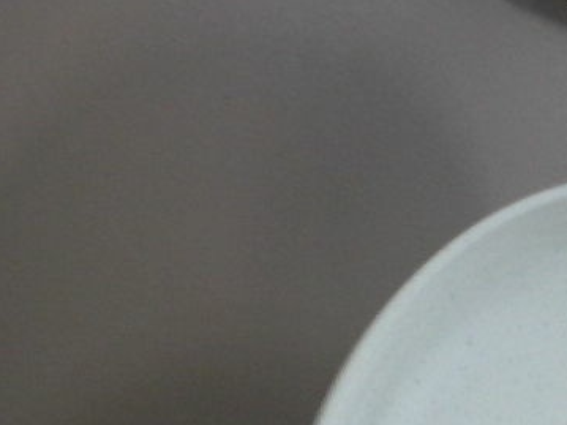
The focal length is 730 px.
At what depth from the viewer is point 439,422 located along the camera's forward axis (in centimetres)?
18.4

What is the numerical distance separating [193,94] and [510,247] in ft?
0.402

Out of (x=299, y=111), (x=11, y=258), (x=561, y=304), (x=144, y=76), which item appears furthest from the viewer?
(x=299, y=111)

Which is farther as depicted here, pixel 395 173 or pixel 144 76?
pixel 395 173

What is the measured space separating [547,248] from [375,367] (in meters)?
0.056

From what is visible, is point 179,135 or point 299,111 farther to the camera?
point 299,111

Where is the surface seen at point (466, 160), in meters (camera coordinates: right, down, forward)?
(0.073, -0.021, 0.302)

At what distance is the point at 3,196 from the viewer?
0.227 meters

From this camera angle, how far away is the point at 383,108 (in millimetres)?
289

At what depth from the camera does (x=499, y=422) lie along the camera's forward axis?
0.190 meters

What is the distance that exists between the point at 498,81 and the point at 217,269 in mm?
145

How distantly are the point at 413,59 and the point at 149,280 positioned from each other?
136 mm

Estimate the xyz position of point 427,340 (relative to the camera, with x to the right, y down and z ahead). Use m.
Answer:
(0.035, 0.031, 0.181)

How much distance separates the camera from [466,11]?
12.15 inches

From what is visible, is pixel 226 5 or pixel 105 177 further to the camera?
pixel 226 5

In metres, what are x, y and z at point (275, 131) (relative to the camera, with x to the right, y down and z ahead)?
(-0.003, -0.029, 0.269)

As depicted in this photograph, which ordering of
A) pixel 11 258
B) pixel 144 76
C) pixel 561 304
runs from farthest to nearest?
pixel 144 76 > pixel 11 258 > pixel 561 304

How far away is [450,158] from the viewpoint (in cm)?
29.9

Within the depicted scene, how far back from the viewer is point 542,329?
0.196 m

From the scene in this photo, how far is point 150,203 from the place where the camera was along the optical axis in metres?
0.248

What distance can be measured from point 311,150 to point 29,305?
0.378 feet

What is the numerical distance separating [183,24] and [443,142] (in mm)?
113

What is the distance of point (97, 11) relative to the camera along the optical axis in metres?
0.243
